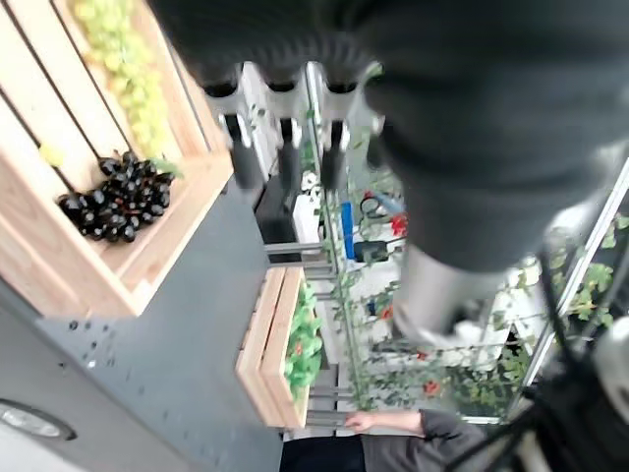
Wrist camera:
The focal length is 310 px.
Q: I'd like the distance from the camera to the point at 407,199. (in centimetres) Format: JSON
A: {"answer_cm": 8.1}
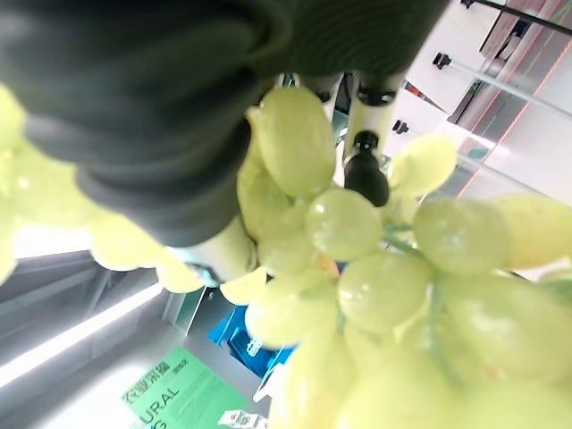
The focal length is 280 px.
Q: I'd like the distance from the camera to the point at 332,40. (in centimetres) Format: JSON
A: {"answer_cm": 6.7}
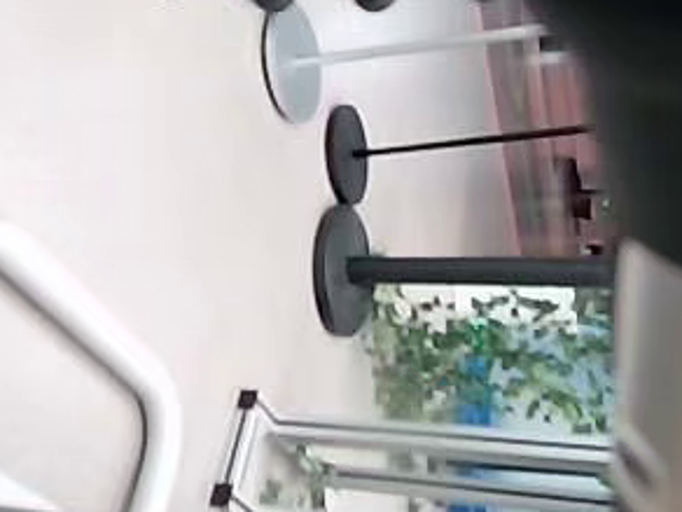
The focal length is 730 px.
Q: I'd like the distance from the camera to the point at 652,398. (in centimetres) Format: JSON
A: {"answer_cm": 7.9}
